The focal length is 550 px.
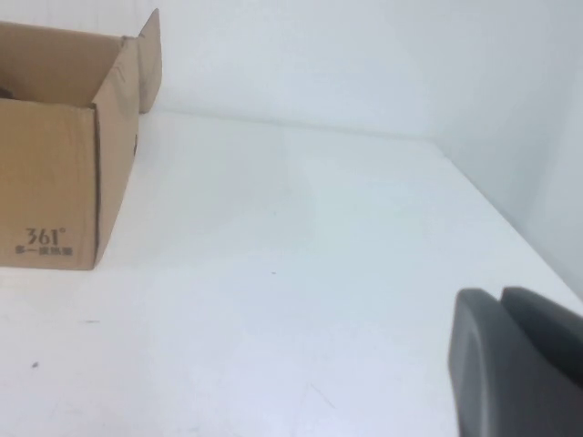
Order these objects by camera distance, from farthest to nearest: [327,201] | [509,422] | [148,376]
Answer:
[327,201]
[148,376]
[509,422]

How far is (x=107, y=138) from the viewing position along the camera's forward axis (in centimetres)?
36.0

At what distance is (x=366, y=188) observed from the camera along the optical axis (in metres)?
0.590

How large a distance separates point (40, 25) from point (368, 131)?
1.336 feet

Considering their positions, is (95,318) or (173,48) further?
(173,48)

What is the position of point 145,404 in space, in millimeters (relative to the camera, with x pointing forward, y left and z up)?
(277, 69, -90)

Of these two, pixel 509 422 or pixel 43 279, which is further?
pixel 43 279

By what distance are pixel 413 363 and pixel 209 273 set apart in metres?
0.152

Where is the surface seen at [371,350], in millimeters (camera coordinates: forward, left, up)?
(347, -55, -80)

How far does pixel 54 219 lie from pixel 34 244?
2.3cm

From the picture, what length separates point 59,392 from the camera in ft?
0.901

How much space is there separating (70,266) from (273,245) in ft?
0.511

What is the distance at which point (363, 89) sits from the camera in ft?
2.257

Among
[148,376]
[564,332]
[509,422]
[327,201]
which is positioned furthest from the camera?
[327,201]

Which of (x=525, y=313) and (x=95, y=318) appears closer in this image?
(x=525, y=313)

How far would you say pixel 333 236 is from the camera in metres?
0.477

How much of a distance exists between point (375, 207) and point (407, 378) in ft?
0.802

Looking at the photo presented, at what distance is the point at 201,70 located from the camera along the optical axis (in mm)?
656

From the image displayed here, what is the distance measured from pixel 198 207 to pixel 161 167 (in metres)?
0.087

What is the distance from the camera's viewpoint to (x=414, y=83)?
691 mm

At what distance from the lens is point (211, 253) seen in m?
0.419

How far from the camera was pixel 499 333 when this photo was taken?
3.70 inches

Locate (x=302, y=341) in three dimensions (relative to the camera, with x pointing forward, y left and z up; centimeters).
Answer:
(34.3, -1.2, -7.4)
